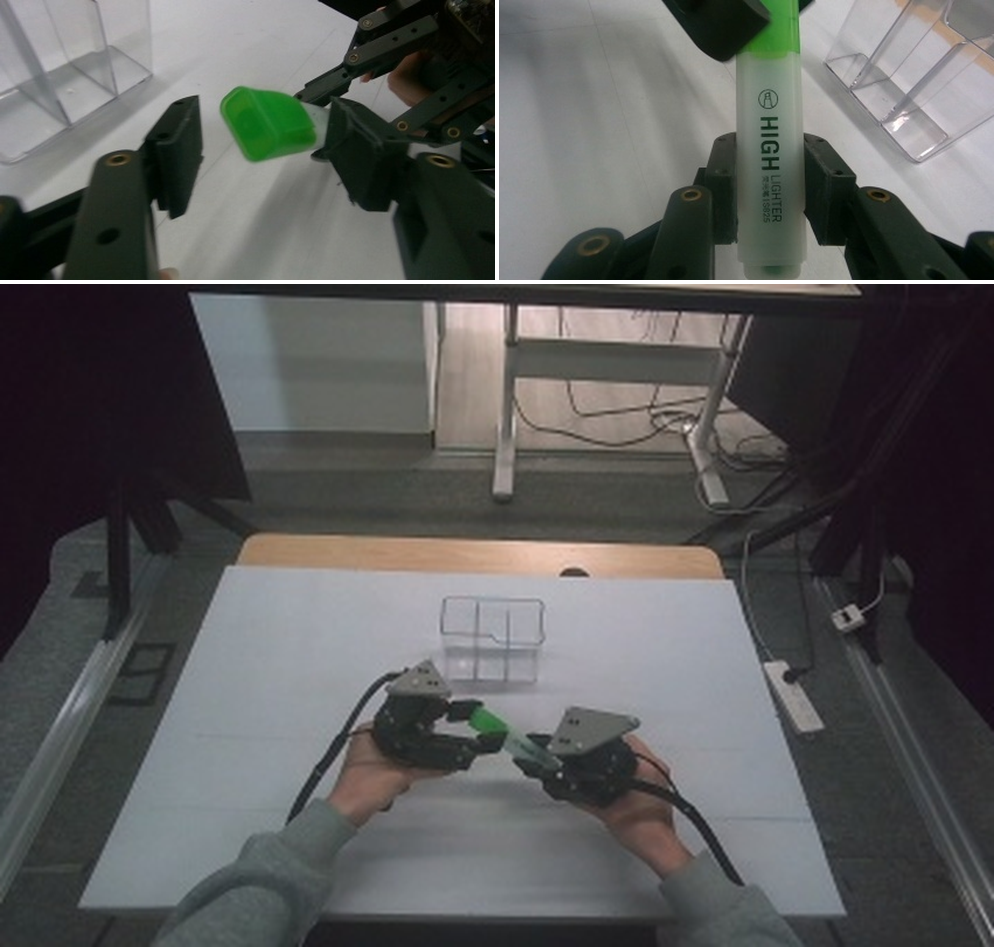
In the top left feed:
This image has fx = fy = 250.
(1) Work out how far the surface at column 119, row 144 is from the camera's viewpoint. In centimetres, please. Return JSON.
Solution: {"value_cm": 18.6}
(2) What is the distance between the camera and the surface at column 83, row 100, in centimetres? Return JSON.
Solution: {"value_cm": 19.7}
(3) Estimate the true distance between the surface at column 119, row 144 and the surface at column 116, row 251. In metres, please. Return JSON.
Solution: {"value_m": 0.152}
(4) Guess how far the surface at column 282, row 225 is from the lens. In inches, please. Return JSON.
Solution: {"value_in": 7.1}
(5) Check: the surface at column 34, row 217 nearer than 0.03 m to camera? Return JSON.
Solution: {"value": false}
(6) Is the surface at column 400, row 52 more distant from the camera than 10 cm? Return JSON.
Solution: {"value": true}
